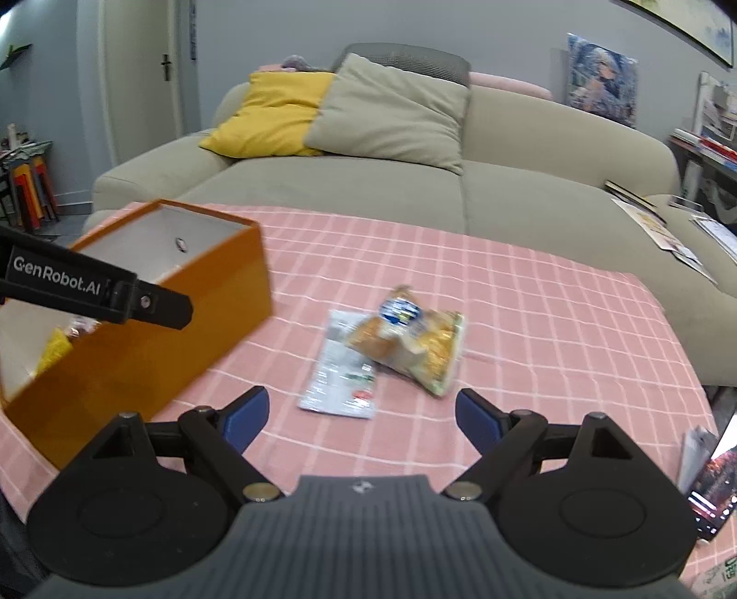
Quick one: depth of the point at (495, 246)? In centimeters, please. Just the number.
52.8
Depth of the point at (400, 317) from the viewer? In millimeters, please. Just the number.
297
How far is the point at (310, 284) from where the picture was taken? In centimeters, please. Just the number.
43.5
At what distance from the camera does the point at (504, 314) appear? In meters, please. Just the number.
0.392
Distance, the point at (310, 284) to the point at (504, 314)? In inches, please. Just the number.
9.6
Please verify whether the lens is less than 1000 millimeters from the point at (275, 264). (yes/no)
Yes
